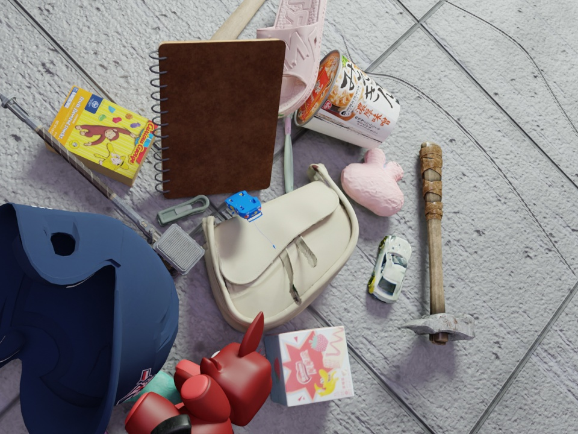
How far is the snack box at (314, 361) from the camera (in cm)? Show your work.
Edge pixels: (271, 372), (349, 360)
True span ~ 10.6 cm
Apparent span = sqrt((349 - 271)**2 + (372 - 360)**2) = 79 px
Focal length ~ 550 px
Depth = focal length * true span / apparent span = 550 * 10.6 / 79 = 73.8 cm
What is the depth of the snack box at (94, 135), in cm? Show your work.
Edge pixels: (56, 113), (145, 155)
True span ~ 13.7 cm
Apparent span = sqrt((145 - 56)**2 + (155 - 113)**2) = 98 px
Depth = focal length * true span / apparent span = 550 * 13.7 / 98 = 76.9 cm
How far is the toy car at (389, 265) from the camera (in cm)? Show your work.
Edge pixels: (399, 236), (380, 300)
True span ~ 10.0 cm
Apparent span = sqrt((399 - 380)**2 + (300 - 236)**2) = 67 px
Depth = focal length * true span / apparent span = 550 * 10.0 / 67 = 82.1 cm
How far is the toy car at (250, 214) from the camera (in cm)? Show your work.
Edge pixels: (227, 207), (275, 245)
True span ~ 8.1 cm
Apparent span = sqrt((275 - 227)**2 + (245 - 207)**2) = 61 px
Depth = focal length * true span / apparent span = 550 * 8.1 / 61 = 73.0 cm
